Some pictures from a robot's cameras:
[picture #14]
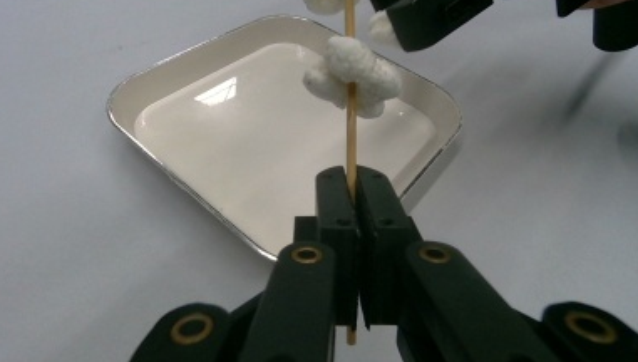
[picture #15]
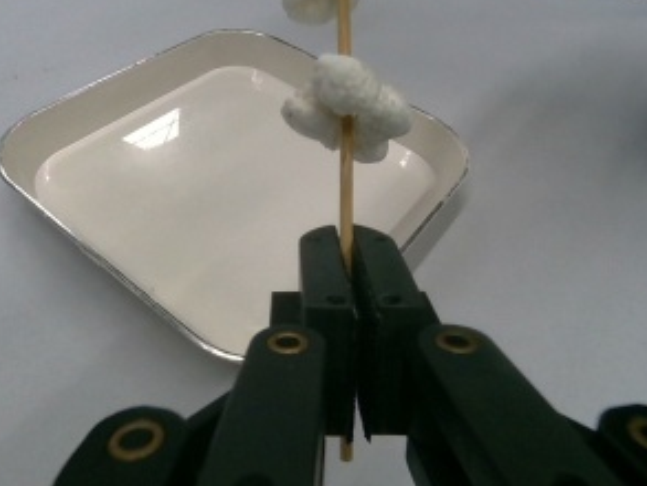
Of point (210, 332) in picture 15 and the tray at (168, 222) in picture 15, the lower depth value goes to point (210, 332) in picture 15.
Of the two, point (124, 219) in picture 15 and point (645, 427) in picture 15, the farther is point (124, 219) in picture 15.
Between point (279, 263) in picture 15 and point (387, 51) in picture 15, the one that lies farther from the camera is point (387, 51) in picture 15.
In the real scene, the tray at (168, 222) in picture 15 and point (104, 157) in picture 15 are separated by 47 mm, point to point.
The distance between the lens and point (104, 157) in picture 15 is 198 mm.
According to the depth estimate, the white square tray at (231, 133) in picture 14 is 197 mm from the camera.
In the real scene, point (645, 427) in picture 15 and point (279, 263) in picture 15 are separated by 131 mm, point to point.
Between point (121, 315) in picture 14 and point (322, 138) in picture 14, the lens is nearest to point (121, 315) in picture 14.
